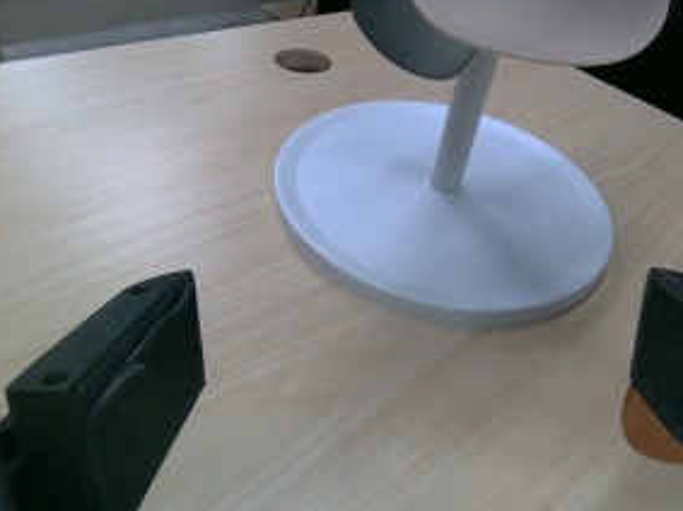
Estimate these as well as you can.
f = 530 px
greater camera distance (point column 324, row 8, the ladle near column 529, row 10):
Point column 324, row 8.
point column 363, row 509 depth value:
188 mm.
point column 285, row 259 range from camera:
278 mm.
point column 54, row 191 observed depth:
299 mm.
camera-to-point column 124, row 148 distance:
335 mm.
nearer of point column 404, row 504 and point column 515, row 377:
Point column 404, row 504.
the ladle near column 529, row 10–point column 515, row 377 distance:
153 mm.
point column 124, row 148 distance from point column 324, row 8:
1159 mm.
